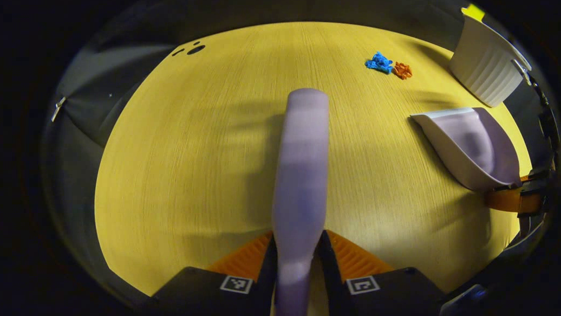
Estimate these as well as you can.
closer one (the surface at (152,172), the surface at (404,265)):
surface at (404,265)
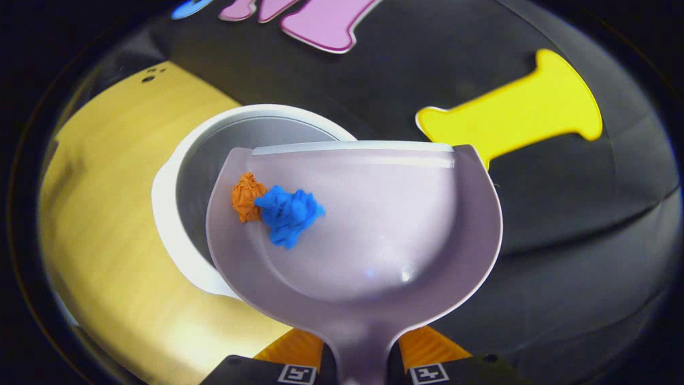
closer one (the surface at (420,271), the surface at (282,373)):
surface at (282,373)
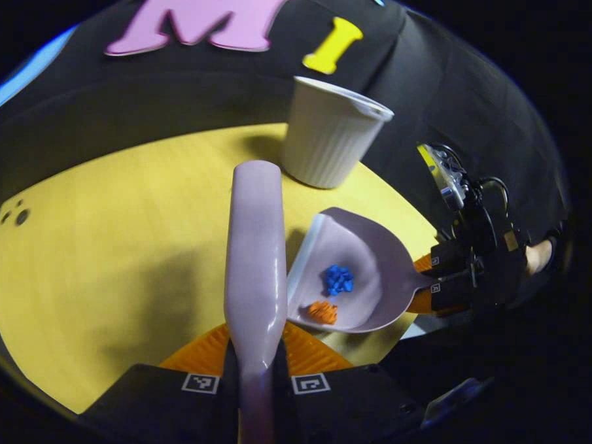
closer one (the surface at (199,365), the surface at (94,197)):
surface at (199,365)
